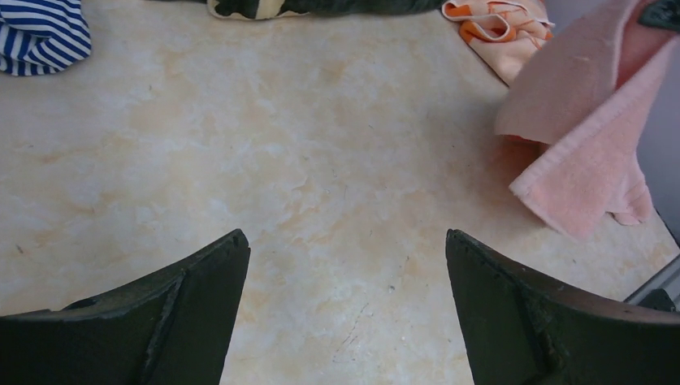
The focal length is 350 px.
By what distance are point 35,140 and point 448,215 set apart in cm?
44.1

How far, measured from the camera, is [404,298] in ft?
1.276

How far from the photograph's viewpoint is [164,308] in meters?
0.080

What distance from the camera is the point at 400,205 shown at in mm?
430

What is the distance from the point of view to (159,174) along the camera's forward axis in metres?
0.341

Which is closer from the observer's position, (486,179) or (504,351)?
(504,351)

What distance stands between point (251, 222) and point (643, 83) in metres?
0.349

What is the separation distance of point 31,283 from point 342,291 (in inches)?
10.32

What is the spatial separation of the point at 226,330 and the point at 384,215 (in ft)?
1.016

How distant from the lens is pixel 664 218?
68.7 cm

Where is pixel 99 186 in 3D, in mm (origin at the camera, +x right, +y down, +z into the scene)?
(-217, -6, 318)

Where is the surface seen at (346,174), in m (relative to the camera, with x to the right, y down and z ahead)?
(0.008, -0.022, 0.419)

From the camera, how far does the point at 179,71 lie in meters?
0.389

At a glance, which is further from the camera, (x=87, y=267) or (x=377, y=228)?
(x=377, y=228)

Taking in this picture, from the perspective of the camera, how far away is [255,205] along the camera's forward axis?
0.365 m

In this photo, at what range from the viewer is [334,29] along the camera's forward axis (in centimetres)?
50.0

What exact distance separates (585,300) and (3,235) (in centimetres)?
38.2

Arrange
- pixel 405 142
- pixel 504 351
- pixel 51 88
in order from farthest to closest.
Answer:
pixel 405 142 → pixel 51 88 → pixel 504 351

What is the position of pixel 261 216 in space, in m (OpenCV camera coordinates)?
(-0.081, 0.025, 0.362)

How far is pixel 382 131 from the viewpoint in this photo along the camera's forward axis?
0.464 metres

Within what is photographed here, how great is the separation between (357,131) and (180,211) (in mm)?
227

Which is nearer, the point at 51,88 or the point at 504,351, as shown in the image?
the point at 504,351

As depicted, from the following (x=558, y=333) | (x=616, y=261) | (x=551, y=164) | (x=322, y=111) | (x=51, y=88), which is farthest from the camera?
(x=616, y=261)
